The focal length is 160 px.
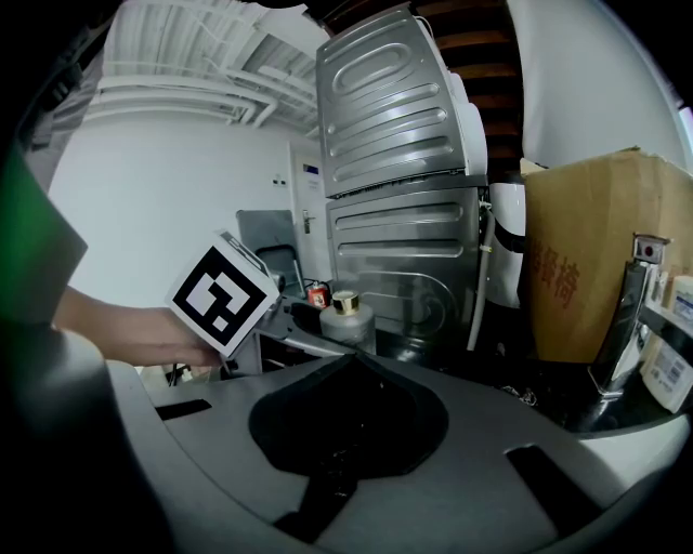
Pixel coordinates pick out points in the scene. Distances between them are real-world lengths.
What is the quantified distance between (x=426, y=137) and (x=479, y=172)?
0.17m

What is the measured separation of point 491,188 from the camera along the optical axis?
0.78 metres

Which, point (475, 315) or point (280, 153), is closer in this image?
point (475, 315)

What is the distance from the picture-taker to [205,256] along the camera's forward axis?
3.32 inches

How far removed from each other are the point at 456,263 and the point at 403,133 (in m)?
0.39

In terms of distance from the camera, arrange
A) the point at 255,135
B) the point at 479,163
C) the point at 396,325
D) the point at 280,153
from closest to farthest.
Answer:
the point at 479,163, the point at 396,325, the point at 255,135, the point at 280,153

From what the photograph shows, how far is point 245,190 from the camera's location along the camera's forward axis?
1442mm

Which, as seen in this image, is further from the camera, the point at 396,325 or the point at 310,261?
the point at 310,261

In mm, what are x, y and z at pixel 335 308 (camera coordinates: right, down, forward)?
(-20, 38, 184)

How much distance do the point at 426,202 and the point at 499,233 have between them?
760 mm

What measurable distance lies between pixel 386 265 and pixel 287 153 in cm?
223.5

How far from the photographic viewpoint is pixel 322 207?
2355mm

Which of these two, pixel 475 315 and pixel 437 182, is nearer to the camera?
pixel 437 182

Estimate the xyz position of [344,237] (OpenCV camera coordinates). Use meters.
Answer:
(-0.029, -0.135, 0.565)

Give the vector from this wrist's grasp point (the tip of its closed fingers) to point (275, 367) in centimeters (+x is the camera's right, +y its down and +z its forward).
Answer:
(-6.4, 3.1, 2.3)

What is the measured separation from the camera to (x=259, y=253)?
4.885ft

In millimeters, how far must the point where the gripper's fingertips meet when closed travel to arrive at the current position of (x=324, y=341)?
45

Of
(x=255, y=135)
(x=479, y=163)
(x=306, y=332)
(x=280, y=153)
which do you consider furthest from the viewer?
(x=280, y=153)

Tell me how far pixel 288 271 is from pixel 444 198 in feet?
5.68

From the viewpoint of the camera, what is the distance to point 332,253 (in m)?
0.62

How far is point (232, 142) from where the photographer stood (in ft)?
3.96

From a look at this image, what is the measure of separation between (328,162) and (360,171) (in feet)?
0.46

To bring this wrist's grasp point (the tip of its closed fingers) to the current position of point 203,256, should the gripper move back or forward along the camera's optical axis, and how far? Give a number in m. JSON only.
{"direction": "back", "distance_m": 0.023}

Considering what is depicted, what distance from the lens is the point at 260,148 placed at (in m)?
1.47

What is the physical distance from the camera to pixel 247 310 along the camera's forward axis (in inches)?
3.86

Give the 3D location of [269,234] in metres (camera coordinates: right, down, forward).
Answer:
(-0.872, -0.432, 1.561)

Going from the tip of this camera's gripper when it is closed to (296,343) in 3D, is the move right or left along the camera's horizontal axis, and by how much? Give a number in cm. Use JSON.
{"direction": "left", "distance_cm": 3.9}
